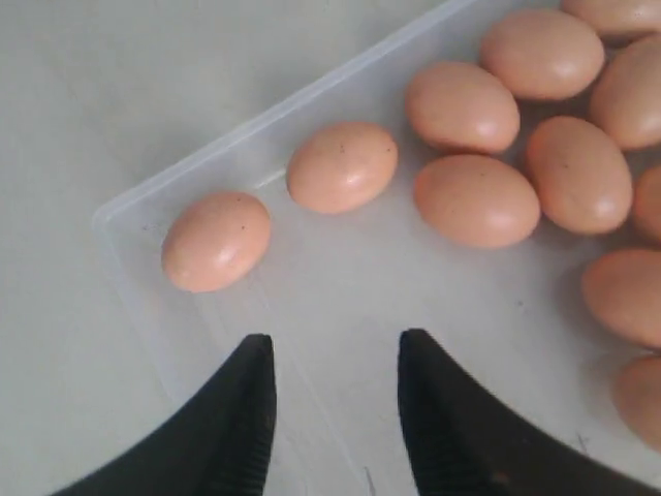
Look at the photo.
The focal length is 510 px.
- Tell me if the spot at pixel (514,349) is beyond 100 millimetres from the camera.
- yes
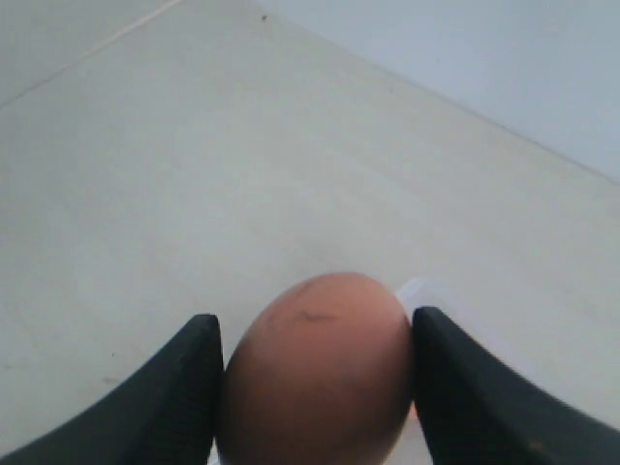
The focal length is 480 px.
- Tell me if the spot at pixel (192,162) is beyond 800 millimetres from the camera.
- no
